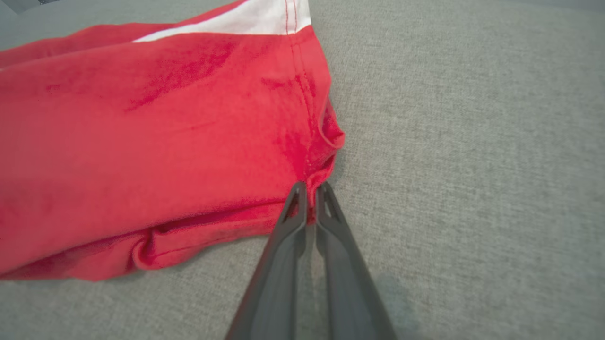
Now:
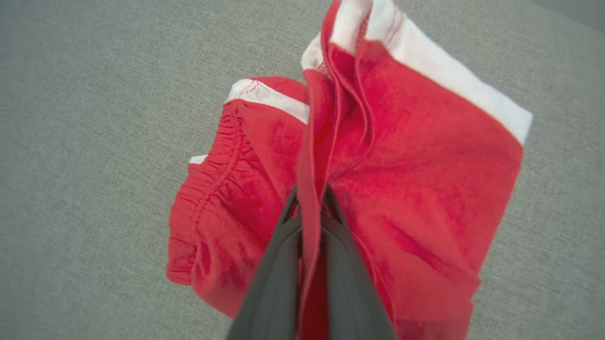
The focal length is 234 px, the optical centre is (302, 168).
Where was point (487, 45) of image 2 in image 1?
[332, 20]
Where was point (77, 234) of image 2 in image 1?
out of view
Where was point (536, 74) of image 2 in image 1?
[389, 30]
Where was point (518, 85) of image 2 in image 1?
[367, 43]
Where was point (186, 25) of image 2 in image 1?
hidden
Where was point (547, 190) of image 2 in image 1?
[419, 134]
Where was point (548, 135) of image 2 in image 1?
[410, 78]
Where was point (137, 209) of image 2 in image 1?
out of view
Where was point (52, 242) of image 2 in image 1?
out of view
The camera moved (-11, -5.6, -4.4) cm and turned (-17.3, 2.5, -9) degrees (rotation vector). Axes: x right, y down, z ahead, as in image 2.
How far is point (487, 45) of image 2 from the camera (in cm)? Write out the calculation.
Match in image 1: (332, 20)
Lens distortion: too large to triangulate
Estimated depth ≈ 17.9 cm
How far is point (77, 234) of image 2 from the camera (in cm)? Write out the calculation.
Match in image 1: out of view, so can't triangulate
Estimated depth ≈ 16.6 cm
